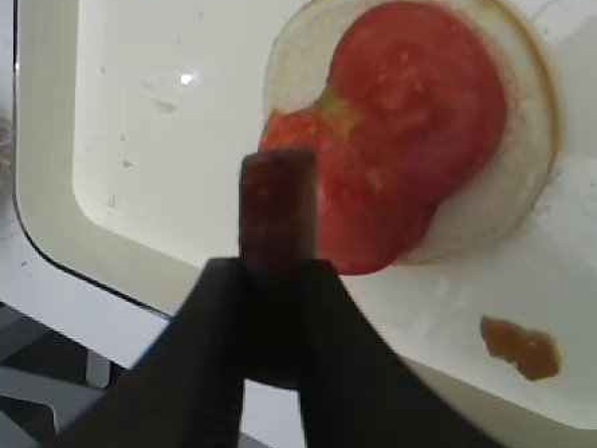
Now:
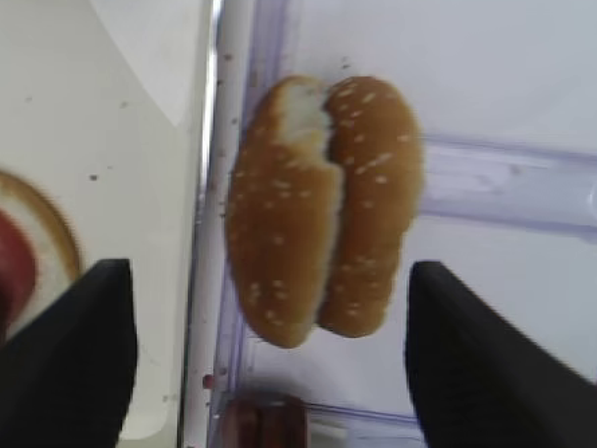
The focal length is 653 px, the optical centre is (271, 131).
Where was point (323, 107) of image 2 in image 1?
out of view
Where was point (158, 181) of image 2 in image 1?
out of view
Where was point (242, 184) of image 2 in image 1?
out of view
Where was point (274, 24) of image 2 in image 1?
out of view
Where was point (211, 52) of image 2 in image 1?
out of view
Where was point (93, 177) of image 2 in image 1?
out of view
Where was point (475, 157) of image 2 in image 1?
out of view
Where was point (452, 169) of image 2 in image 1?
out of view
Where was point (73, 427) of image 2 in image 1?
on the gripper
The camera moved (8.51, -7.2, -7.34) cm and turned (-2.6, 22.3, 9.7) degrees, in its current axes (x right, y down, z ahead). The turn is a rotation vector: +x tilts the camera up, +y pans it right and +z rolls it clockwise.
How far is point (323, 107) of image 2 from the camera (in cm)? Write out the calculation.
Match in image 1: out of view, so can't triangulate
Estimated depth ~ 20.4 cm
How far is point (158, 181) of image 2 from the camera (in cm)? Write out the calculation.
Match in image 1: out of view, so can't triangulate
Estimated depth ~ 27.0 cm
